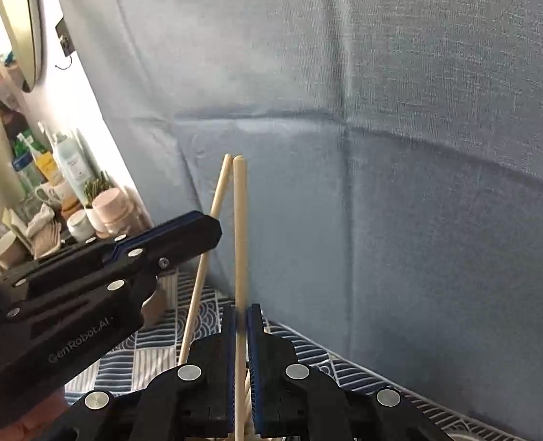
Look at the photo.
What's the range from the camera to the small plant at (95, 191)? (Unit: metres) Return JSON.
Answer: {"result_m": 0.504}
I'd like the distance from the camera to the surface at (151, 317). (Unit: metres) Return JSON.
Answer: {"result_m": 0.425}
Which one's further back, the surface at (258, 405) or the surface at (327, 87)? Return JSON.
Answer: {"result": "surface at (327, 87)"}
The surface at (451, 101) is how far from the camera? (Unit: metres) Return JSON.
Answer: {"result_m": 0.120}
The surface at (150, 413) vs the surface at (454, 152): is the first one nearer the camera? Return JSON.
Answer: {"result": true}
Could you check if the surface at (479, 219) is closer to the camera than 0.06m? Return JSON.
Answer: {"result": false}
